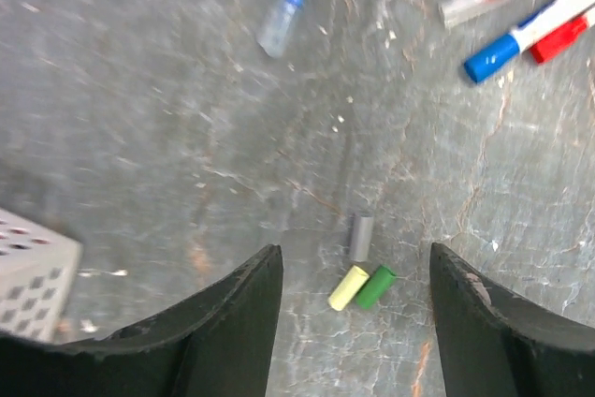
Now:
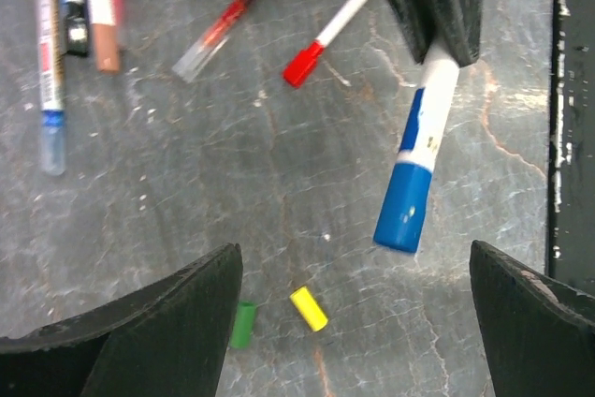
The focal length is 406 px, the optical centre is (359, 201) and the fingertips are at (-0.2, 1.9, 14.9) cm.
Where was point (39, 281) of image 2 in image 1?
[204, 151]
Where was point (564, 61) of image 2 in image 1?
out of view
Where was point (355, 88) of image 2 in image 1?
out of view
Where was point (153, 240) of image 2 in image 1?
[331, 166]
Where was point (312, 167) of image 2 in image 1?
[519, 173]
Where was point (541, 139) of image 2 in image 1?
out of view
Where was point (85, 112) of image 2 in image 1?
[326, 4]
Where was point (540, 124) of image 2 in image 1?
out of view
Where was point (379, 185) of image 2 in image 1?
[570, 222]
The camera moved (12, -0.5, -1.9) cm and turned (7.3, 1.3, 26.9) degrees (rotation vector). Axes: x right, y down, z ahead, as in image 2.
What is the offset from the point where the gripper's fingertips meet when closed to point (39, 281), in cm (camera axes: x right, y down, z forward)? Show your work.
In image 1: (204, 151)
Lens distortion: small
Corrected for the turn = (204, 151) rotated by (-7.3, -1.3, -26.9) degrees = (199, 279)
Shift in x = 199 - 39 = 160 px
Pixels from centre = 199 - 359 = -160 px
Depth = (focal length * move right - pixels from centre * move ahead) / shift = (406 * 12 - (-160) * (-1.9)) / 160 = (4872 - 304) / 160 = 4568 / 160 = 28.6 cm
Right of the camera ~ -22.9 cm
Down from the camera ~ 5.7 cm
Offset = (right, down, depth) - fingertips = (-22.9, 5.7, 28.6) - (-0.2, 1.9, 14.9) = (-22.7, 3.8, 13.7) cm
Would the fingertips close on that exact spot? no
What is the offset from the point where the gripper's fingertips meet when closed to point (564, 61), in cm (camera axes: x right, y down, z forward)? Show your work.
In image 1: out of view, so can't triangulate
Estimated depth ~ 29.6 cm
Right of the camera ~ 15.1 cm
Down from the camera ~ -10.3 cm
Offset = (right, down, depth) - fingertips = (15.1, -10.3, 29.6) - (-0.2, 1.9, 14.9) = (15.3, -12.2, 14.7) cm
Would the fingertips close on that exact spot? no
